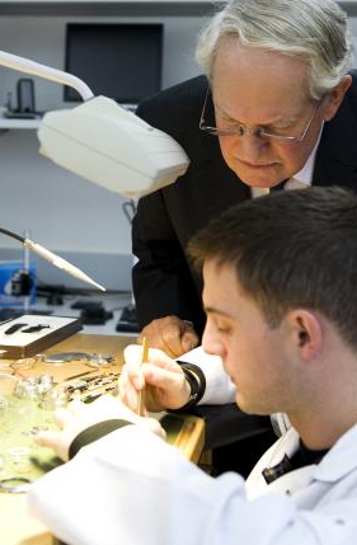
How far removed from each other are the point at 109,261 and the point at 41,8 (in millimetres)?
1052

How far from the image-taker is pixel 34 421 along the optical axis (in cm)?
132

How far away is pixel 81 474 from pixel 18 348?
853 millimetres

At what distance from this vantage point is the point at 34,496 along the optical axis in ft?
3.03

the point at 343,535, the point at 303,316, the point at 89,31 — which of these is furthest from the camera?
the point at 89,31

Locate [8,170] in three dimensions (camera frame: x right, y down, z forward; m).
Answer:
(-0.73, -0.44, 3.57)

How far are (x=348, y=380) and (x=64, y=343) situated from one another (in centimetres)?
102

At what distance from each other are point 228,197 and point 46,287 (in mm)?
1725

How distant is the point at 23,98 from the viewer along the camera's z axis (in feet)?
10.8

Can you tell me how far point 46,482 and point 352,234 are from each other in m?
0.45

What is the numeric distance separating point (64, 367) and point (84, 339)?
11.5 inches

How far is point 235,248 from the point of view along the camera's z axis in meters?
1.00

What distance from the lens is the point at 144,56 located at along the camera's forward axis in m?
3.28

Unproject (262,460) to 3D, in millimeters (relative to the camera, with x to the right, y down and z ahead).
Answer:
(129, 288, 1298)

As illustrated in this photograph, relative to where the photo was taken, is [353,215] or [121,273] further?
[121,273]

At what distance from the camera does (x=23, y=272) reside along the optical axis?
10.0 ft

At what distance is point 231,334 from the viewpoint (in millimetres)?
1011

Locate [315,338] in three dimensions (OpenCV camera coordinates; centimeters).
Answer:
(16, 8, 96)

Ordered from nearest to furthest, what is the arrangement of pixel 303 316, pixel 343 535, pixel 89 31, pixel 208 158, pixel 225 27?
pixel 343 535
pixel 303 316
pixel 225 27
pixel 208 158
pixel 89 31

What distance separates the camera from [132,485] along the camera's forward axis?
0.86m

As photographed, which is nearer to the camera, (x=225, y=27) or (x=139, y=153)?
(x=139, y=153)

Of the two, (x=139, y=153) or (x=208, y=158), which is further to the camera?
(x=208, y=158)

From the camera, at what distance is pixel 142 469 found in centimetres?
87
